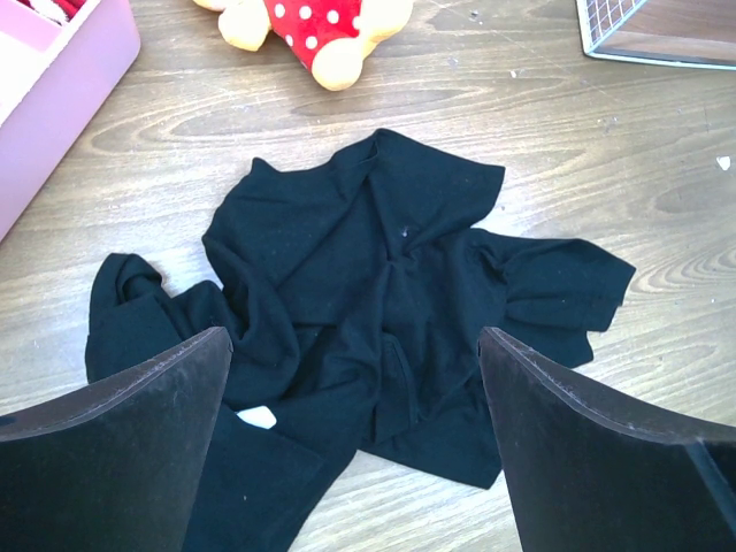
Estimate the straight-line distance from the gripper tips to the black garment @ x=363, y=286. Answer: ~190 mm
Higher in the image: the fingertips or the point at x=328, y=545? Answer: the fingertips
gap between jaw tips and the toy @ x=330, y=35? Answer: ~270 mm
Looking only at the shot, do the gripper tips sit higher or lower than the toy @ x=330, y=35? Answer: lower
